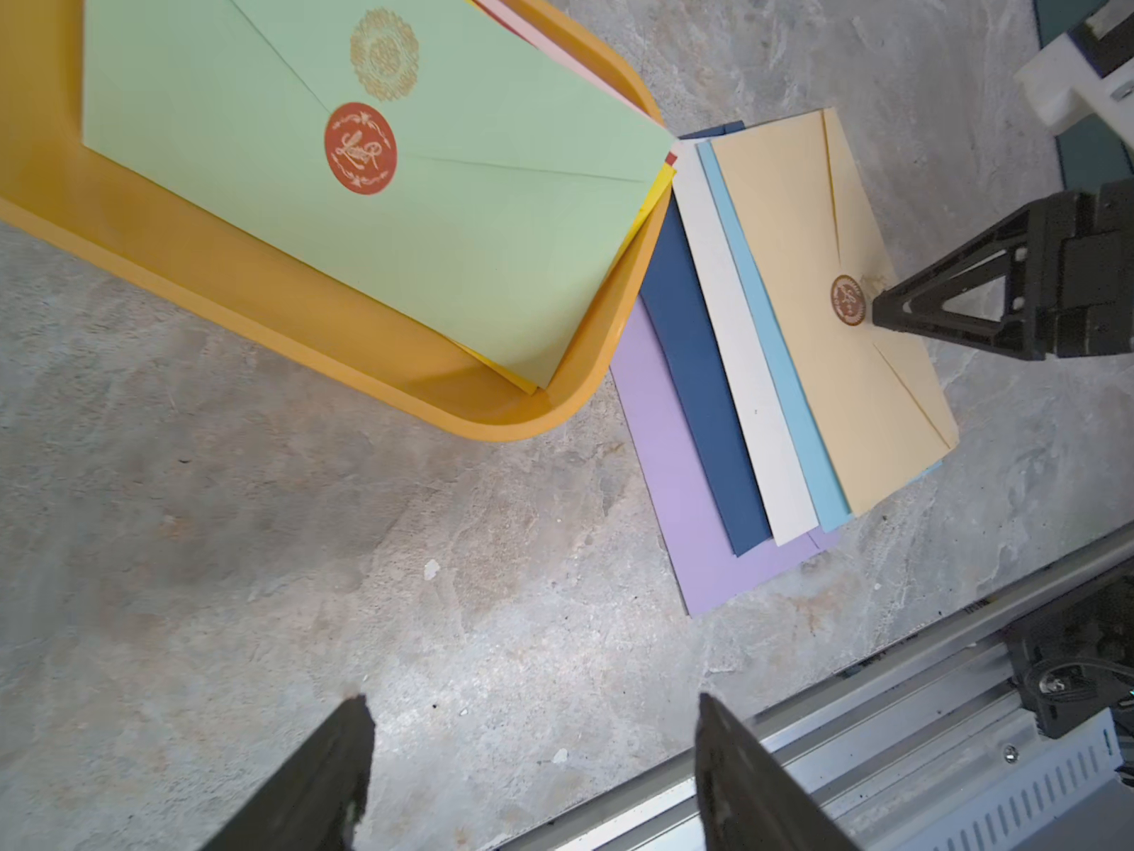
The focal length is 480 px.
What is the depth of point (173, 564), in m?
0.202
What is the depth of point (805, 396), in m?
0.285
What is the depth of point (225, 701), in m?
0.204
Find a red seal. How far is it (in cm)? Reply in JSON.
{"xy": [361, 147], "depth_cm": 19.2}
